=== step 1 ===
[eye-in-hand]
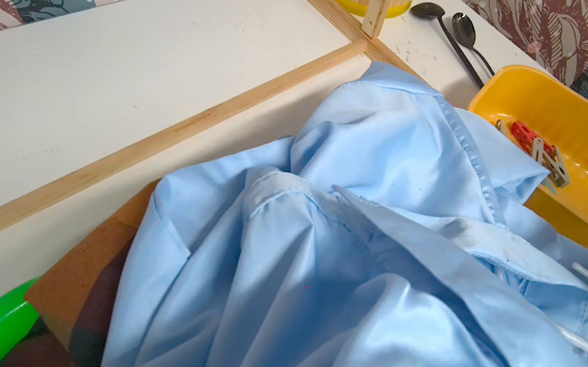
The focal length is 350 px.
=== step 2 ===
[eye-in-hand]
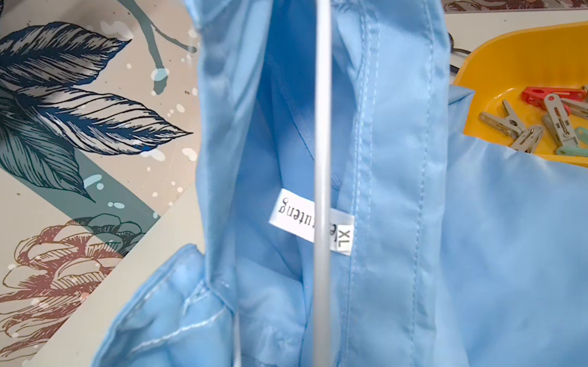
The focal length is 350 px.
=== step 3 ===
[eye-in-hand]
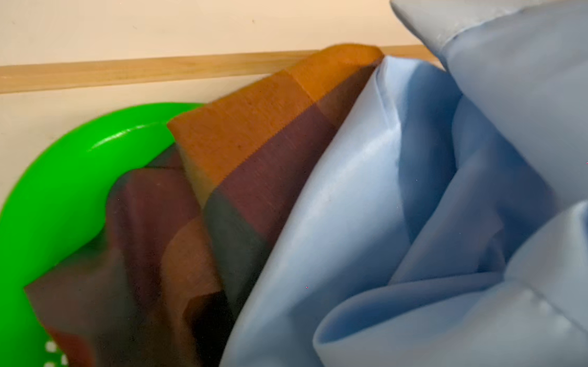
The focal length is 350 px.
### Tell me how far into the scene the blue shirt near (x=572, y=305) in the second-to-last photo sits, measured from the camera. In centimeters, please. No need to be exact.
15 cm

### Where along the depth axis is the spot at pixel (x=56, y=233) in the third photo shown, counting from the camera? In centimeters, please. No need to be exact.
15 cm

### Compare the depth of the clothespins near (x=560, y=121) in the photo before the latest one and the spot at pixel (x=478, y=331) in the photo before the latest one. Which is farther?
The clothespins near (x=560, y=121) in the photo before the latest one

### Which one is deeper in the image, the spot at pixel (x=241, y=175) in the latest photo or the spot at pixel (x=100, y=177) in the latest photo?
The spot at pixel (x=100, y=177) in the latest photo

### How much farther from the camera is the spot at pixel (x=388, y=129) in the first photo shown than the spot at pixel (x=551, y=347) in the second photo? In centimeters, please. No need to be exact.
8 cm

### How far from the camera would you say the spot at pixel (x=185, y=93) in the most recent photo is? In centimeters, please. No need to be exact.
31 cm

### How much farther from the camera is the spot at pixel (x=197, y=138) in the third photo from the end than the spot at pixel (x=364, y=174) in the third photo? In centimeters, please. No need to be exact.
27 cm

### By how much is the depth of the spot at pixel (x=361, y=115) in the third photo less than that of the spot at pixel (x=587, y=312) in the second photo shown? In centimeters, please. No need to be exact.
3 cm

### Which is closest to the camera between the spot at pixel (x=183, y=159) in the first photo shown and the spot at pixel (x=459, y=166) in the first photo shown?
The spot at pixel (x=459, y=166) in the first photo shown

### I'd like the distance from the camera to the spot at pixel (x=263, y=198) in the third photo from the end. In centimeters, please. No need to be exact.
16 cm

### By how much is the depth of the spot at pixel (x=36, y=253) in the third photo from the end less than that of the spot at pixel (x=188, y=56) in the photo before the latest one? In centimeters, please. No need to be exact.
33 cm

